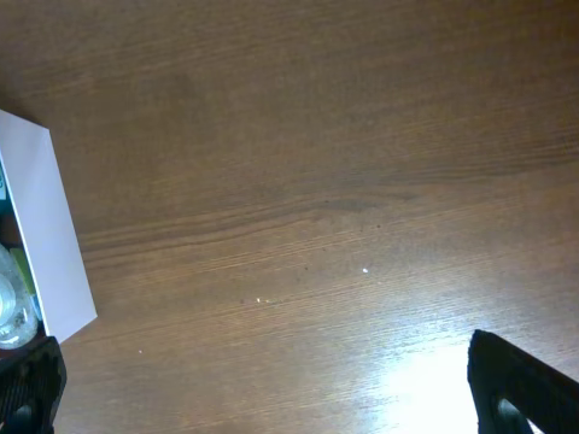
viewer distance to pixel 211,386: 38.1 centimetres
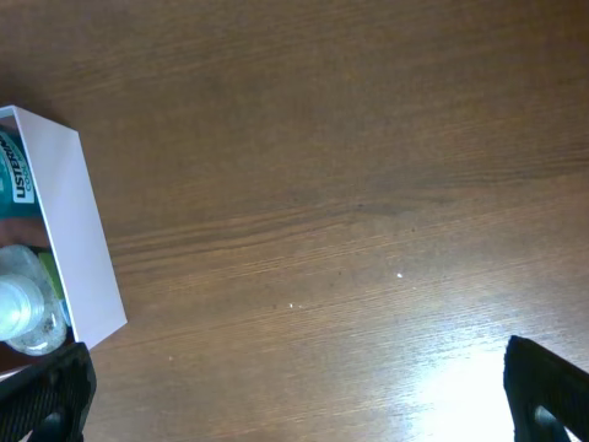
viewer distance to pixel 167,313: 38.1 centimetres
